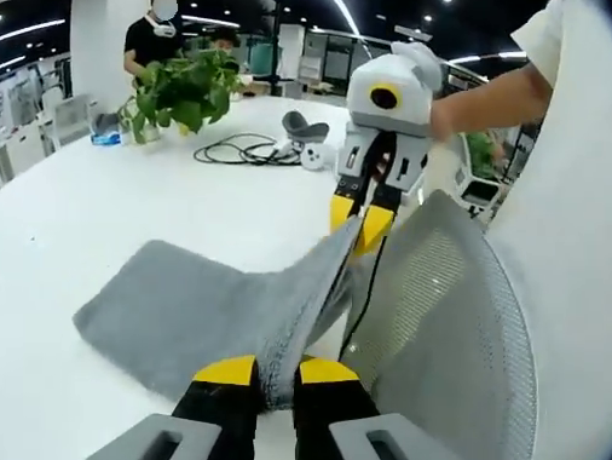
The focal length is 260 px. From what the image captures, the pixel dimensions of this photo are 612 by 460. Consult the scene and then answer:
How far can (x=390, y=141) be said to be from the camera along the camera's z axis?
0.246 metres

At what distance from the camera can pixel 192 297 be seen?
0.297 meters

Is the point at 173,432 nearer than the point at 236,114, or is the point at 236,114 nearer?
the point at 173,432

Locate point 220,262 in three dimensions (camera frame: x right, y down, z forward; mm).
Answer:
(-123, 46, 355)

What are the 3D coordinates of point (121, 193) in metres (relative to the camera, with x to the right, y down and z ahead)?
(-0.411, -0.088, 0.464)

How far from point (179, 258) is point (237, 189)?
0.744ft

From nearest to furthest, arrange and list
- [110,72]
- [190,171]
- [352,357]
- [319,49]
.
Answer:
[352,357]
[190,171]
[110,72]
[319,49]

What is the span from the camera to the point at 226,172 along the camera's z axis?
23.06 inches

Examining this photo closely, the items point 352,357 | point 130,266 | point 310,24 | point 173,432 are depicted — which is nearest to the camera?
point 173,432

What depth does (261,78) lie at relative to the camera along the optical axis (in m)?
1.662

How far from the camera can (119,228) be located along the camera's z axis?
37.5 cm

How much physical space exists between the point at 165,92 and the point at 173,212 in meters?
0.390

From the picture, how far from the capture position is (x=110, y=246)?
336mm

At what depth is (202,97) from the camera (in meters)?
0.595

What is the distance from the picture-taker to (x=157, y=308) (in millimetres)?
271

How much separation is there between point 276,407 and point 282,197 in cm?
46.2

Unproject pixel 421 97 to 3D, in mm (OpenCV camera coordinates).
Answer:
(101, -114, 184)

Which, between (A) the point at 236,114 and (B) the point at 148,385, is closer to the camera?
(B) the point at 148,385

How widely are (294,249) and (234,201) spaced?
0.174 m

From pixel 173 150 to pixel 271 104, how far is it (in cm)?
90.1

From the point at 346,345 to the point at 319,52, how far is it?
274.37 inches

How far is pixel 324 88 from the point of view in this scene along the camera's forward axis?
6.034 meters
